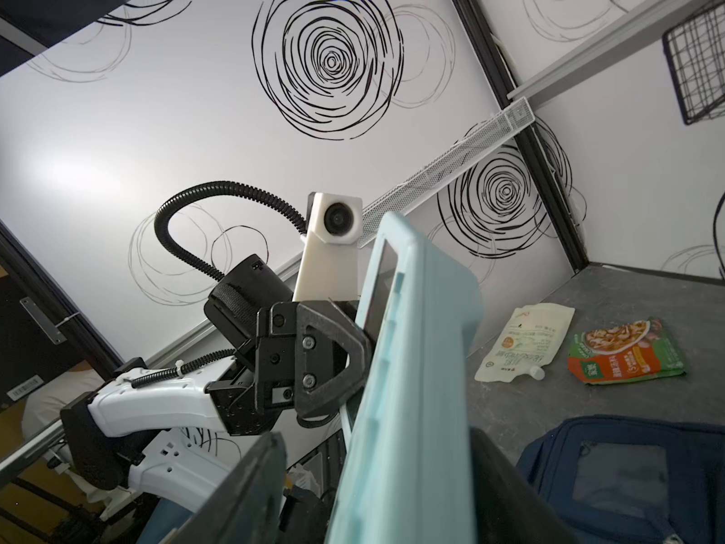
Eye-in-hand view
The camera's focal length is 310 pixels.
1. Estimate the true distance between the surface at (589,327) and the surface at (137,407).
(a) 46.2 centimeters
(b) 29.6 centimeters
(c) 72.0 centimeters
c
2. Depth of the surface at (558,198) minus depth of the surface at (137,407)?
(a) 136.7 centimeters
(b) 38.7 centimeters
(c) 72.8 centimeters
b
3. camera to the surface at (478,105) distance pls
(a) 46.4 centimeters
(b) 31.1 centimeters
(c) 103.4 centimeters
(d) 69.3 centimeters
d
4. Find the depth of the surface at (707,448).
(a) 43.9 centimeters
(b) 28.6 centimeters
b
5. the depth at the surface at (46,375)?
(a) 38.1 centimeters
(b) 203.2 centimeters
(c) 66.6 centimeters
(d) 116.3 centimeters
c
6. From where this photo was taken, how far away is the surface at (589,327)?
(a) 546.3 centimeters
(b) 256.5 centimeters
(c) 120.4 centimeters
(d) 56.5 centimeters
d
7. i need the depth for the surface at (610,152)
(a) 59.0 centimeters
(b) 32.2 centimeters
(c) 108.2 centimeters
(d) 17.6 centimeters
a
